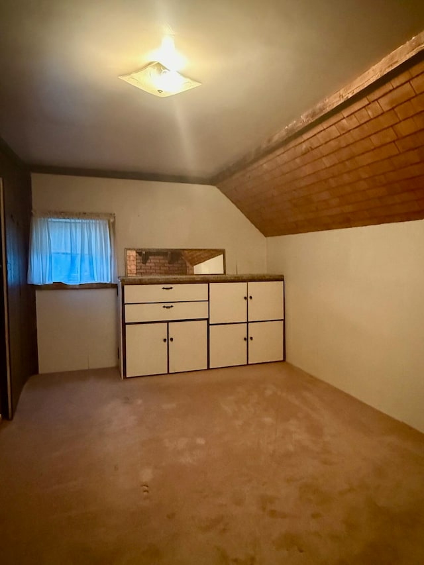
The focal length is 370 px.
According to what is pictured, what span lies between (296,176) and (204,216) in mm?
1585

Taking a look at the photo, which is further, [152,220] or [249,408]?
[152,220]

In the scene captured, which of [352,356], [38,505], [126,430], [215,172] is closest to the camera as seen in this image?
[38,505]

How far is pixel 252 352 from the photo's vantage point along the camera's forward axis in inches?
168

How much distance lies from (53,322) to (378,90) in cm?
370

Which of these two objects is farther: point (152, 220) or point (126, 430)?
point (152, 220)

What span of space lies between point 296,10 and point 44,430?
300cm

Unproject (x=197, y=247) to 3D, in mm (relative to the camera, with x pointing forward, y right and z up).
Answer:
(4566, -186, 438)

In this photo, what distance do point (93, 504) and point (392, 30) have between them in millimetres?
2697

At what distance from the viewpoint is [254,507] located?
6.11 feet

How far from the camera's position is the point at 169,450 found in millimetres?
2406

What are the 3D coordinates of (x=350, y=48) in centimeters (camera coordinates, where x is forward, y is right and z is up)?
(178, 68, 114)

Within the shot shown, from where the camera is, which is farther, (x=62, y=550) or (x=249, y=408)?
(x=249, y=408)

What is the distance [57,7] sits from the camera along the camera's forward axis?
1.51 meters

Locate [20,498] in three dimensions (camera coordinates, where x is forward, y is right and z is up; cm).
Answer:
(193, -101, -114)

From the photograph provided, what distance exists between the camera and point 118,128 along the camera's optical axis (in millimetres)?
2848

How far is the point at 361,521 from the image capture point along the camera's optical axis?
1.75m

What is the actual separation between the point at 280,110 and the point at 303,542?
2517mm

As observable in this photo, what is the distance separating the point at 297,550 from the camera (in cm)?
159

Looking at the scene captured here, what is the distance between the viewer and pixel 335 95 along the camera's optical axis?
225 centimetres

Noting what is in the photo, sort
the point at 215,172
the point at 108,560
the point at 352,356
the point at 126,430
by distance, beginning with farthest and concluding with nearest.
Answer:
the point at 215,172 → the point at 352,356 → the point at 126,430 → the point at 108,560

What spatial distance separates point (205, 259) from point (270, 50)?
116 inches

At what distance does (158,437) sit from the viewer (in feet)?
8.47
